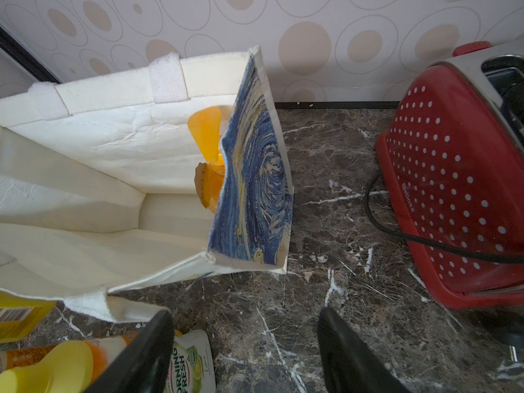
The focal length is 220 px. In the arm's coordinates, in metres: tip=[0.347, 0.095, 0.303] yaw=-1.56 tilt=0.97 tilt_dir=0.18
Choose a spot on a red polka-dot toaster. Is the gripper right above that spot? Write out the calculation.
Red polka-dot toaster: pixel (469, 143)
Where the gripper would land: (288, 321)
Offset right in the image ≈ 0.197 m
Offset up in the image ≈ 0.144 m
Image right, in the arm's axes = (cos(yaw), sin(yaw)) = (cos(-1.56), sin(-1.56)) = (0.011, -1.000)
Image up, in the arm's axes = (-sin(yaw), cos(yaw)) = (1.000, 0.011)
Move = offset right * image right + offset up * image up = 0.197 * (0.011, -1.000) + 0.144 * (1.000, 0.011) = (0.146, -0.195) m
New position = tip + move = (0.347, 0.095) + (0.146, -0.195) = (0.493, -0.100) m
Distance to move = sqrt(0.146^2 + (-0.195)^2) = 0.244 m
Lined up (within 0.02 m)? 0.244 >= 0.02, so no
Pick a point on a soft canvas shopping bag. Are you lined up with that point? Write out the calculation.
Soft canvas shopping bag: pixel (69, 215)
Where the gripper would land: (288, 321)
Offset right in the image ≈ -0.320 m
Offset up in the image ≈ 0.134 m
Image right, in the arm's axes = (cos(yaw), sin(yaw)) = (cos(-1.56), sin(-1.56)) = (0.011, -1.000)
Image up, in the arm's axes = (-sin(yaw), cos(yaw)) = (1.000, 0.011)
Move = offset right * image right + offset up * image up = -0.320 * (0.011, -1.000) + 0.134 * (1.000, 0.011) = (0.130, 0.321) m
New position = tip + move = (0.347, 0.095) + (0.130, 0.321) = (0.477, 0.416) m
Distance to move = sqrt(0.130^2 + 0.321^2) = 0.346 m
Lined up (within 0.02 m)? 0.346 >= 0.02, so no
